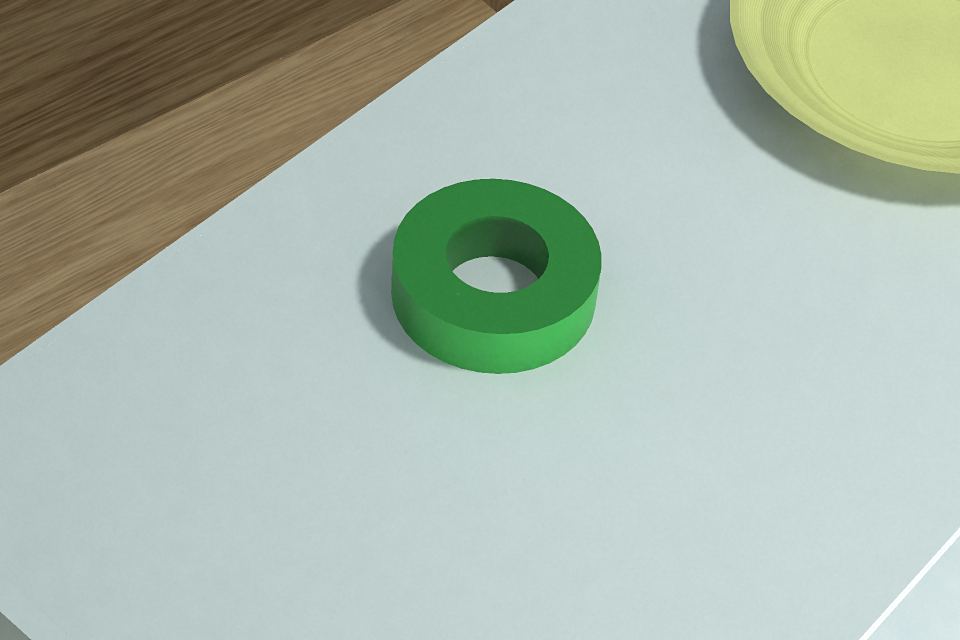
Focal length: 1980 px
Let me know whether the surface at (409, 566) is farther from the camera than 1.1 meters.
No

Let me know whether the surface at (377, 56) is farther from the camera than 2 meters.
No

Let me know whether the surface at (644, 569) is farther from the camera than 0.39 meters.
Yes

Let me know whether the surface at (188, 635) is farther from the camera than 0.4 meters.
Yes

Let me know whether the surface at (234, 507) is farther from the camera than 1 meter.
No

